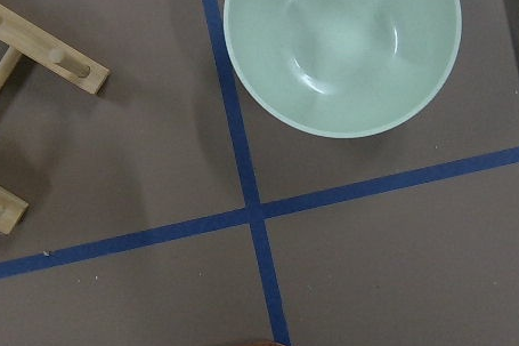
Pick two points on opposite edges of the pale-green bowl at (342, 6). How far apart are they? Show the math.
Actual span ≈ 13.3 cm
Opposite edges: (224, 21), (460, 21)
Apparent span = 460 - 224 = 236 px
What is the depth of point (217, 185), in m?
0.35
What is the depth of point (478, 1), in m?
0.36
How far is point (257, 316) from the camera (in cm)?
34.1
